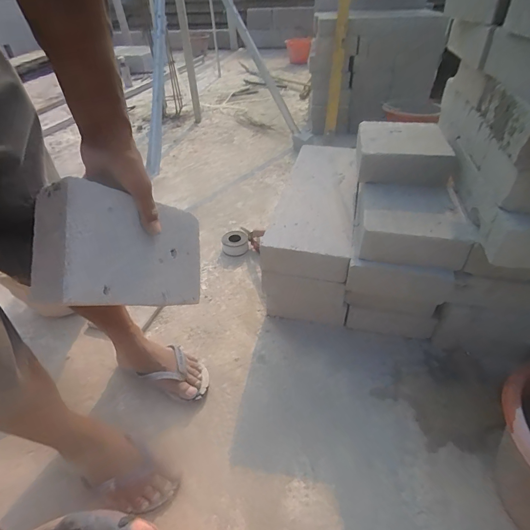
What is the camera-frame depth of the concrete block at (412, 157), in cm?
81.9
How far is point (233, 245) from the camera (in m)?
1.068
